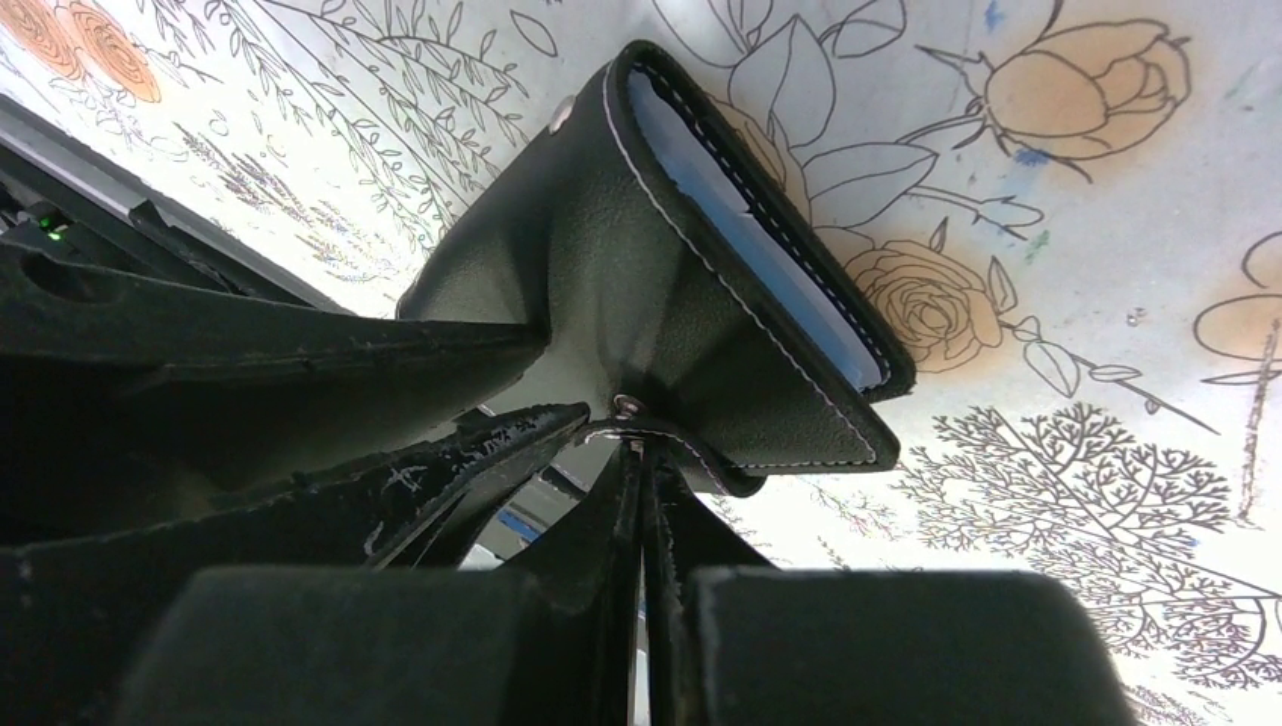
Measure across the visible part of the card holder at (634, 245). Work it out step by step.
True size ≈ 8.0 cm
Edges: (511, 164), (849, 471)
Size in the image = sqrt((849 - 511)^2 + (471 - 164)^2) = 457 px
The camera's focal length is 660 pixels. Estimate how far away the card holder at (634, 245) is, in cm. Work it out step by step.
Distance from the camera = focal length * true size / size in the image = 660 * 8.0 / 457 = 11.6 cm
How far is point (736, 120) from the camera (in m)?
0.097
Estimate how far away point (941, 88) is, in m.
0.080
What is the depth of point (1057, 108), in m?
0.075
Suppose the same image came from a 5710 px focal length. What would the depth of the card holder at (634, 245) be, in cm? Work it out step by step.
Distance from the camera = focal length * true size / size in the image = 5710 * 8.0 / 457 = 100.0 cm
